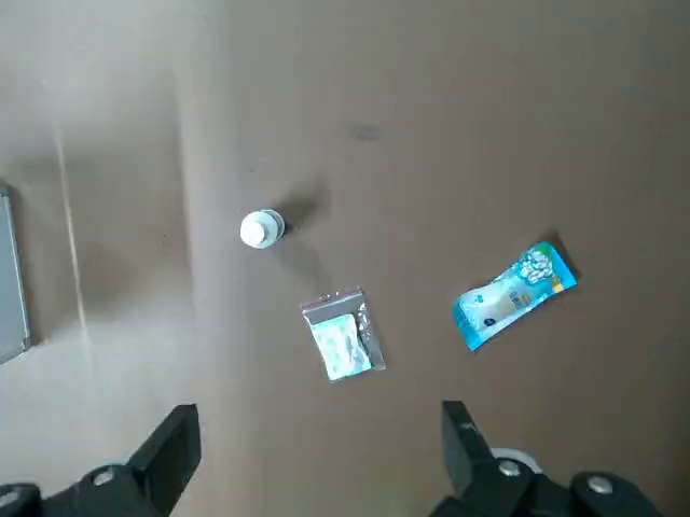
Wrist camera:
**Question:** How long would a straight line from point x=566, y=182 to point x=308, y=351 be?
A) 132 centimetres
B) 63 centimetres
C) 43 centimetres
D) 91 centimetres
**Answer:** C)

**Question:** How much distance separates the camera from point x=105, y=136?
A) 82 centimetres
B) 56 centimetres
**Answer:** B)

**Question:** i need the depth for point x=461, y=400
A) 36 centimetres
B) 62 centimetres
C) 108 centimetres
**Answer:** B)

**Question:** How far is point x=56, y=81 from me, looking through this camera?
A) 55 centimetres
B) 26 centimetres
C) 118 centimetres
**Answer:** A)

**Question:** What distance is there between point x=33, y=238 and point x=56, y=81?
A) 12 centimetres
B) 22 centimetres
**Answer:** B)

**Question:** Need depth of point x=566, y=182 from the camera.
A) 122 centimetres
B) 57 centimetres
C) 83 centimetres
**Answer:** B)

